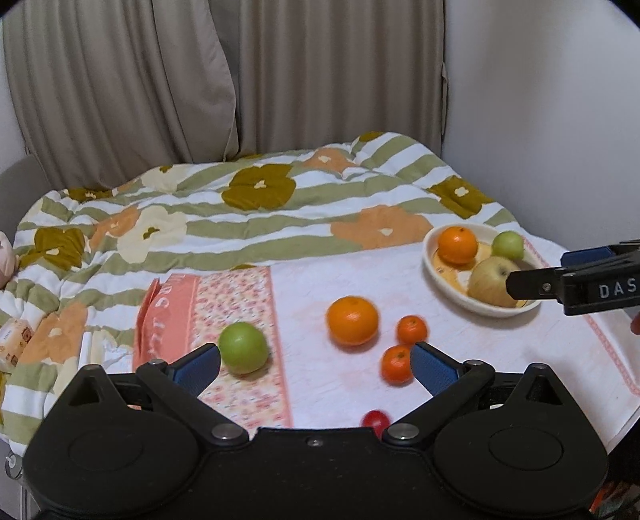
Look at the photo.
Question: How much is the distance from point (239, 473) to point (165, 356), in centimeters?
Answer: 32.3 centimeters or so.

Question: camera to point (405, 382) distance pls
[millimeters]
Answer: Estimated at 290 millimeters.

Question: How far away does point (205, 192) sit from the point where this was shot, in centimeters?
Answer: About 100.1 centimeters from the camera.

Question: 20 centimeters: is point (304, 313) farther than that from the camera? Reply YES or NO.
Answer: YES.

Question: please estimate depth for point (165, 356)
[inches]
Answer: 12.6 inches or so.

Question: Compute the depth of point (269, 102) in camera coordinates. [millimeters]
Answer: Roughly 1171 millimeters.

